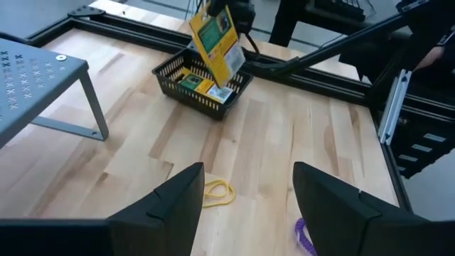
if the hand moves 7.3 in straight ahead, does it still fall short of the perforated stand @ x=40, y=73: no
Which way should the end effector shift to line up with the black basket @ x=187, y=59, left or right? left
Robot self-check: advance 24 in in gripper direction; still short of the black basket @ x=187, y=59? no
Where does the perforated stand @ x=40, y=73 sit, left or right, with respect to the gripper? left
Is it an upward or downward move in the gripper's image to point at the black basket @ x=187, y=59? up
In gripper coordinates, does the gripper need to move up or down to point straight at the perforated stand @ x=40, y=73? up
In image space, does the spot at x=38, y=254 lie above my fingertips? no
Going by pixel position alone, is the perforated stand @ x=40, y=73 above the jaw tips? yes
